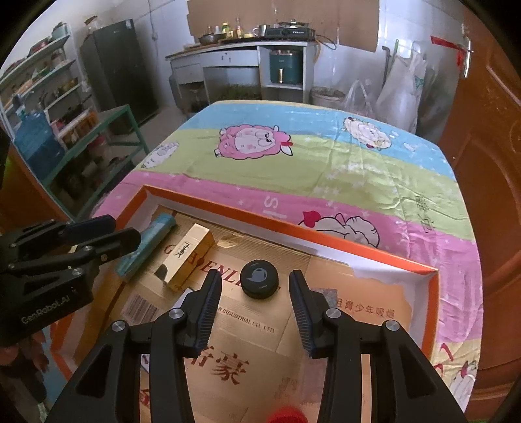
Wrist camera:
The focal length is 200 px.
Operator: As a diptych made by cutting this image in two, which panel shows the teal lighter, right or left?
Robot: Left
Operator: To help a person at the camera spot the black round cap at pixel (260, 279), should I tell them it's right or left of the teal lighter?
Robot: Right
